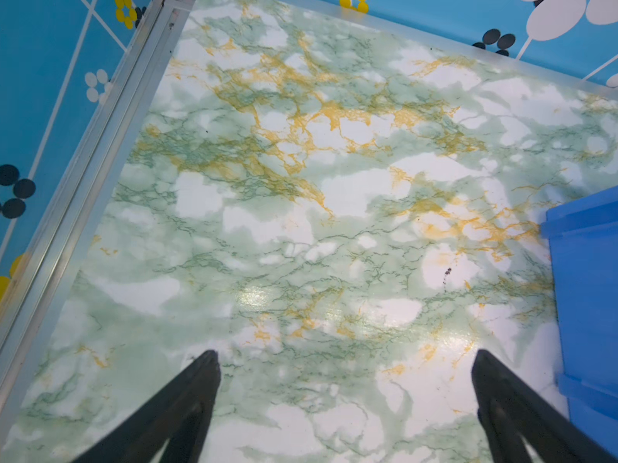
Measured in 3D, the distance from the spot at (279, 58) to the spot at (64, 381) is 32.9 centimeters.
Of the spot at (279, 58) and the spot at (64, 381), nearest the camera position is the spot at (64, 381).
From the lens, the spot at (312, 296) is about 24.0 centimeters away.
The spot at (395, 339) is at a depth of 23.5 centimeters.
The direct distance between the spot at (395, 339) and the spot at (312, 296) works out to 8.5 centimeters.
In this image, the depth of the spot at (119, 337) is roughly 23.4 centimeters.
